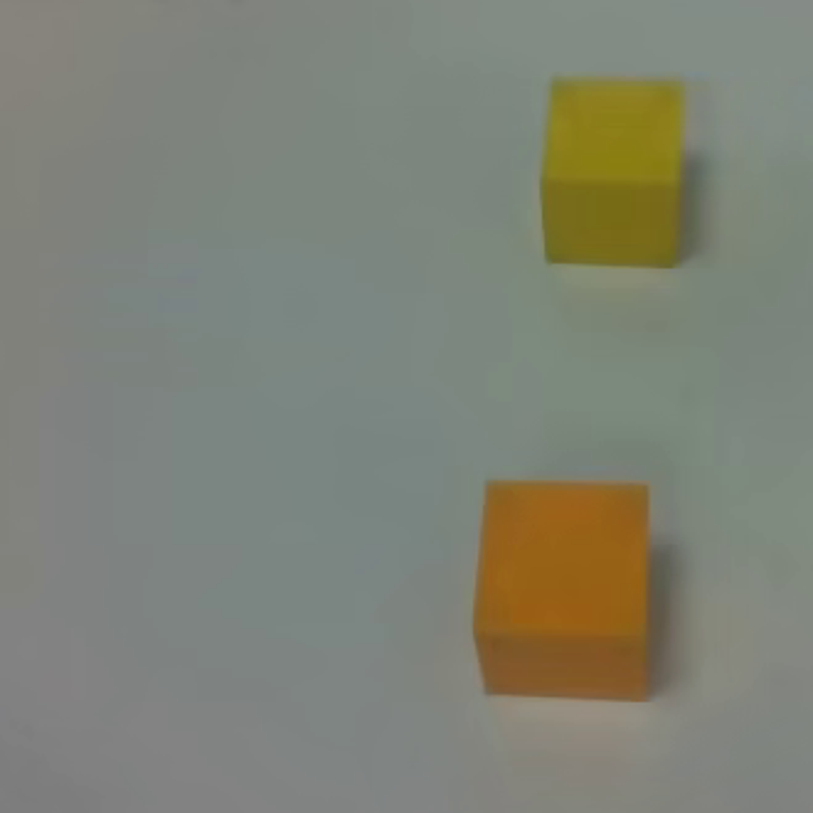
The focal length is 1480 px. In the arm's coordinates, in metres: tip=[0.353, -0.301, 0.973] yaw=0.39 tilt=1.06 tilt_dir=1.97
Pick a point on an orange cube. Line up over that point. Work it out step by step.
Orange cube: pixel (565, 587)
Going straight down, the gripper lands: below the image
Offset right in the image ~ 0.006 m
Offset up in the image ~ 0.124 m
Image right, in the arm's axes = (cos(yaw), sin(yaw)) = (cos(0.39), sin(0.39)) = (0.925, 0.380)
Image up, in the arm's axes = (-sin(yaw), cos(yaw)) = (-0.380, 0.925)
Move = offset right * image right + offset up * image up = 0.006 * (0.925, 0.380) + 0.124 * (-0.380, 0.925) = (-0.042, 0.117) m
Goal = tip + move = (0.353, -0.301) + (-0.042, 0.117) = (0.311, -0.184) m
Length of the move = sqrt((-0.042)**2 + 0.117**2) = 0.124 m
Lined up before moving (within 0.02 m)? 0.124 >= 0.02, so no
